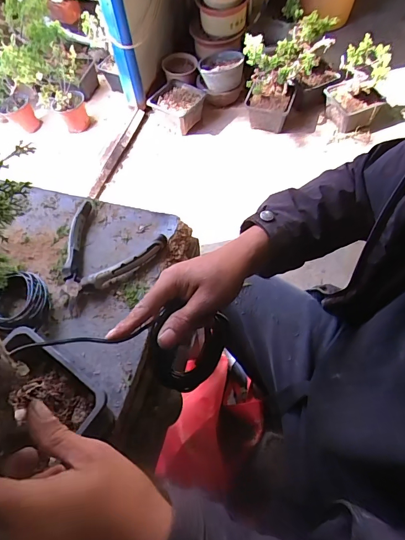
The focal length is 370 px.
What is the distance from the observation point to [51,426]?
0.27 metres

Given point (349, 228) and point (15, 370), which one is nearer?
point (15, 370)

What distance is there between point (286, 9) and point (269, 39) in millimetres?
371

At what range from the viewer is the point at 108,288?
46.0 cm

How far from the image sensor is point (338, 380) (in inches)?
17.87

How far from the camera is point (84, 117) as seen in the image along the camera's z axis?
1549 millimetres

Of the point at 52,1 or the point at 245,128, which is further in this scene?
the point at 52,1

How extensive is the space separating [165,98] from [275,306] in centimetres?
115.2

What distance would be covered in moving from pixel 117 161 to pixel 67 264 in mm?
1051

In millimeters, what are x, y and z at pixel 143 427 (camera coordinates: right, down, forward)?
(-70, 186, 441)

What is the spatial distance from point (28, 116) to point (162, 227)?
4.949 ft

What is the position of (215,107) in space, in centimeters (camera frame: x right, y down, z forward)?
(5.5, -68.9, 158.8)

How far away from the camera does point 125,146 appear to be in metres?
1.46

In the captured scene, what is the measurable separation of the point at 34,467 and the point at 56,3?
2228 mm

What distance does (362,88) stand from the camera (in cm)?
142.6

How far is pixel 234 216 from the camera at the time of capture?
63.16 inches

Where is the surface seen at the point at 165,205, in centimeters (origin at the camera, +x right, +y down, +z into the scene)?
(-15.1, -26.0, 151.2)

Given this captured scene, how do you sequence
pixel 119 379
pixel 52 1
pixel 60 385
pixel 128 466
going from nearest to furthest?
1. pixel 128 466
2. pixel 60 385
3. pixel 119 379
4. pixel 52 1

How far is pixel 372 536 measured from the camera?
0.869 feet

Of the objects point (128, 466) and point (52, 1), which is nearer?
point (128, 466)

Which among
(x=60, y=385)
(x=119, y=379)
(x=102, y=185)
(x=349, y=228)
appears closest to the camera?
(x=60, y=385)

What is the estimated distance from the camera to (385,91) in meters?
1.83

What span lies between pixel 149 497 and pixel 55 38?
5.895ft
